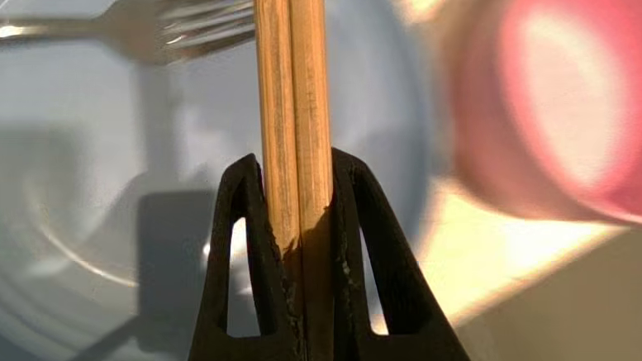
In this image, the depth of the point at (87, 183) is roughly 8.0 in.
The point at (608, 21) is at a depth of 10.5 in.
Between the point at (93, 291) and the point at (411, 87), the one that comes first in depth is the point at (93, 291).
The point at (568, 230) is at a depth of 11.1 in.
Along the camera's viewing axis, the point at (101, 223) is 7.9 in out.
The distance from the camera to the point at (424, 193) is 8.9 in.
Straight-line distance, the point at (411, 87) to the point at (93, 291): 6.0 in.
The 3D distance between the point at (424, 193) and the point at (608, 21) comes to 5.0 in.
